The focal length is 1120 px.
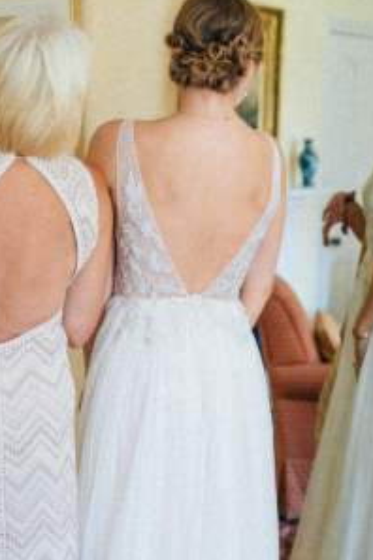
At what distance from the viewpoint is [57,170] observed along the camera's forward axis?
1900 millimetres

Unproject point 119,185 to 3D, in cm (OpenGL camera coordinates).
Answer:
(-12, 17, -208)

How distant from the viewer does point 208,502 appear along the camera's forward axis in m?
2.10

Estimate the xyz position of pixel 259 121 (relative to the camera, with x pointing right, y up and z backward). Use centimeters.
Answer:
(18, 40, -287)

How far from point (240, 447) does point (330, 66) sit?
3.42 ft

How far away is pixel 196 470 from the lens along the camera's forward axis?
6.88 ft

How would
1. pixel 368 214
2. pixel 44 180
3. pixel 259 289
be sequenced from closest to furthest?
pixel 44 180
pixel 259 289
pixel 368 214

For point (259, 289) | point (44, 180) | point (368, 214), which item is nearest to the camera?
point (44, 180)

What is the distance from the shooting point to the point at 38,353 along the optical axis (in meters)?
1.93

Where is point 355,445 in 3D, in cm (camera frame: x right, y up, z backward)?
(41, -40, -272)

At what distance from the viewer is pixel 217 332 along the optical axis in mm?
2126

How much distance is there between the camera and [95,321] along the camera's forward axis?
2.07m

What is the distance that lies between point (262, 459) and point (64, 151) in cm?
71

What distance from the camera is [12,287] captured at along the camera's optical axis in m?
1.87

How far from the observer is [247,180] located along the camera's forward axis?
2.12 m

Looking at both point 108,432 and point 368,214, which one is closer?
point 108,432

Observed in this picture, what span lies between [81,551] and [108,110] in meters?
1.47

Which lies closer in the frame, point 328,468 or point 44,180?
point 44,180

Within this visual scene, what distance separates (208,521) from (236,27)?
0.91m

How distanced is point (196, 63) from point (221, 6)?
0.11m

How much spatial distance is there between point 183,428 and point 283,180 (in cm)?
52

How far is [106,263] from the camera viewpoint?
80.8 inches

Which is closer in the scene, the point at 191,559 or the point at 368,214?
the point at 191,559
